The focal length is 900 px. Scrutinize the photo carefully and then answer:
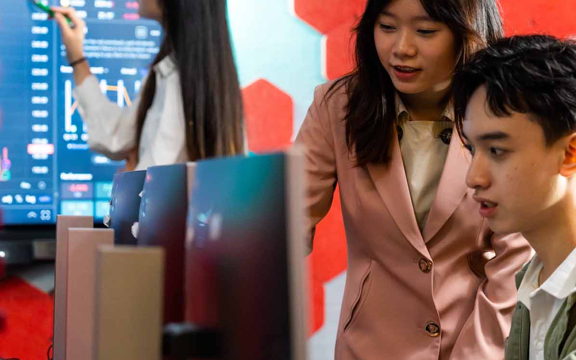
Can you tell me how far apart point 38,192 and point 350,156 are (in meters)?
1.22

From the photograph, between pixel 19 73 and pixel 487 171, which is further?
pixel 19 73

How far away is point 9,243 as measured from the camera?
2540mm

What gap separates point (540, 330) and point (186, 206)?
2.06 ft

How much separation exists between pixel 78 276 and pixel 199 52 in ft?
2.76

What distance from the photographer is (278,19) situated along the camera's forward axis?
2802 mm

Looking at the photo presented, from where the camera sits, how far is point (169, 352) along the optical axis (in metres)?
0.71

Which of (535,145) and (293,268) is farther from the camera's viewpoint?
(535,145)

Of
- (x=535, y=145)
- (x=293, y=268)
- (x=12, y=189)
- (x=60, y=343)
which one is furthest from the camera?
(x=12, y=189)

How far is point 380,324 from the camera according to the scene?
165cm

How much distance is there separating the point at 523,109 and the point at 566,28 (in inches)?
74.7

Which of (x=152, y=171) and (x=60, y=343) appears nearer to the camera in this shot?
(x=152, y=171)

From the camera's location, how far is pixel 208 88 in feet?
5.92

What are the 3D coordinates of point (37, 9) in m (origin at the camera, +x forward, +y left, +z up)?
(2.60, 0.70, 0.48)

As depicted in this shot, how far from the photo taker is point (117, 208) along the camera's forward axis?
1.23 metres

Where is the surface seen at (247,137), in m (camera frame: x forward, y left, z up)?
(2.68, 0.12, 0.12)

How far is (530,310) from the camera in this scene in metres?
1.28

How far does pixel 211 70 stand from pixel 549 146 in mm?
827

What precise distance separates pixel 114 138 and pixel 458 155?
88 centimetres

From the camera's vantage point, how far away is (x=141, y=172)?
1.15 m

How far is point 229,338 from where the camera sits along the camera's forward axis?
0.68 m

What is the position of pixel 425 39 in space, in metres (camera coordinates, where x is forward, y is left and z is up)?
(1.56, -0.24, 0.25)

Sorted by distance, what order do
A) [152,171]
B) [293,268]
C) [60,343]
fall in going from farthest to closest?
[60,343]
[152,171]
[293,268]
